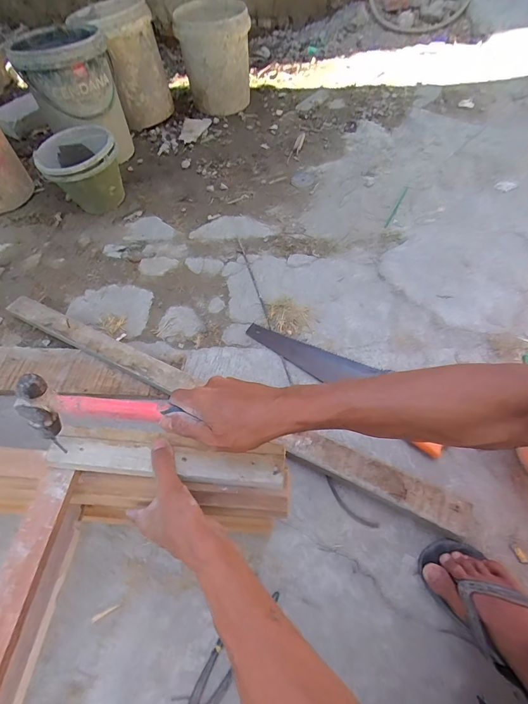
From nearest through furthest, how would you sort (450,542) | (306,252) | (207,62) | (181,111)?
(450,542) < (306,252) < (207,62) < (181,111)

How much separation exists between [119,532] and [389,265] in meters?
0.88

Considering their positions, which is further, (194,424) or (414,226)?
(414,226)

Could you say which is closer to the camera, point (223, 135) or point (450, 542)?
point (450, 542)

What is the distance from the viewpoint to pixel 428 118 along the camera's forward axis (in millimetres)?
1333

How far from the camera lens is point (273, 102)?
4.809 feet

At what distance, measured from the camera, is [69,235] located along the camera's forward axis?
110.9 centimetres

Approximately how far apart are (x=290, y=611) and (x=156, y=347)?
589 mm

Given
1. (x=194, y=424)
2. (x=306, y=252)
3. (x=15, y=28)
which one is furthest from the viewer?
(x=15, y=28)

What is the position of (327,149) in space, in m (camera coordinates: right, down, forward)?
(0.226, -0.720, 1.262)

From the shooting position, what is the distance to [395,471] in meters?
0.63

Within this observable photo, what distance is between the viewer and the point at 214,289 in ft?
3.14

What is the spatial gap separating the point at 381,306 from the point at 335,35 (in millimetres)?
1373

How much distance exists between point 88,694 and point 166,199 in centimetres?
123.3

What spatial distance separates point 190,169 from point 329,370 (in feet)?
3.10

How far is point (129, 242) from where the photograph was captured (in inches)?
42.38

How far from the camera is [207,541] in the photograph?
361mm

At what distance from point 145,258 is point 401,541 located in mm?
925

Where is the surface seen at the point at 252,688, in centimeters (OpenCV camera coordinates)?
(-0.8, 25.0, 26.3)

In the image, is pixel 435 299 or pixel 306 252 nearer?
pixel 435 299

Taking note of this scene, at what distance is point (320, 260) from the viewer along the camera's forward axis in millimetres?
981

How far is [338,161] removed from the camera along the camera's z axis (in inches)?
48.59

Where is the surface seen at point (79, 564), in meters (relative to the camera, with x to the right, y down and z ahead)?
(-0.321, 0.369, 0.617)
